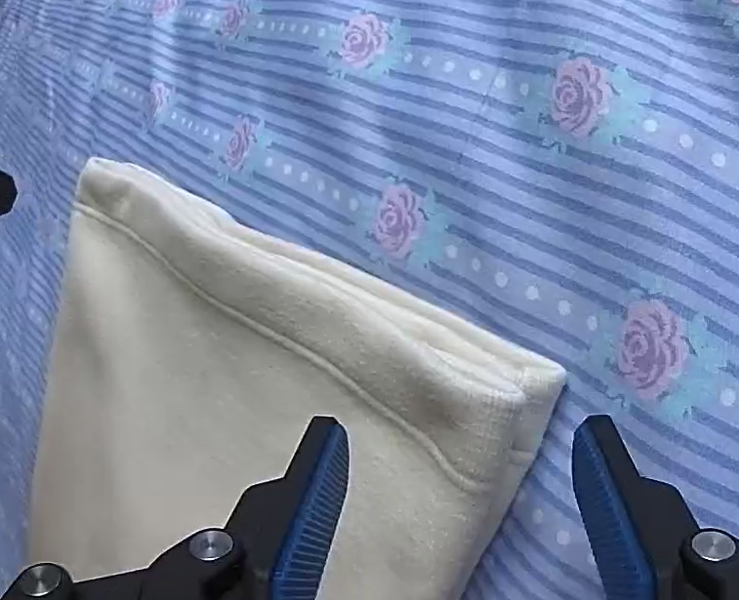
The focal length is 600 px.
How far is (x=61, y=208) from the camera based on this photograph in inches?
13.25

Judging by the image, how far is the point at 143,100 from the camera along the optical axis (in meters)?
0.286

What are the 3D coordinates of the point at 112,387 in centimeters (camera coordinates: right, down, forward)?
(-11.2, 3.8, 24.2)

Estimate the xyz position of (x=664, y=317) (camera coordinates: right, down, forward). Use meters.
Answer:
(0.067, 0.005, 0.126)

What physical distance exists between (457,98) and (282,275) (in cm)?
7.5

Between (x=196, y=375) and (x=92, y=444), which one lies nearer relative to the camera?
(x=196, y=375)

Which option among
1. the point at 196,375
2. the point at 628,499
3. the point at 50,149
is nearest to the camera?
the point at 628,499

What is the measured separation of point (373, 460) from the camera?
164 millimetres

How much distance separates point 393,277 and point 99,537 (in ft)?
0.638

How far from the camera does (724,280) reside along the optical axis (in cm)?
11.8

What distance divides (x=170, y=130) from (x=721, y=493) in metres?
0.258

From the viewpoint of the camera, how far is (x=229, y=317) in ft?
0.666

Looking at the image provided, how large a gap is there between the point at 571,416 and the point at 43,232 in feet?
1.136

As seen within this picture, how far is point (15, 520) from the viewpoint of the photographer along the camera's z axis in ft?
1.226

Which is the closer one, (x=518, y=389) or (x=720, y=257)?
(x=720, y=257)

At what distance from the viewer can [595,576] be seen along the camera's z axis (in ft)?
0.426

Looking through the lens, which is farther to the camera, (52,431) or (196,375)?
(52,431)

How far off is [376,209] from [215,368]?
81mm

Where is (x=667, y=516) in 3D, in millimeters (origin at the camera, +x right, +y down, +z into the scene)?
(44, 34, 79)

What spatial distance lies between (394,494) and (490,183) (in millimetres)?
88

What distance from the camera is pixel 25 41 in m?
0.484

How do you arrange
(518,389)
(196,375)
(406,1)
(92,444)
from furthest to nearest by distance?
1. (92,444)
2. (196,375)
3. (406,1)
4. (518,389)

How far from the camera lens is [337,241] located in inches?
7.48
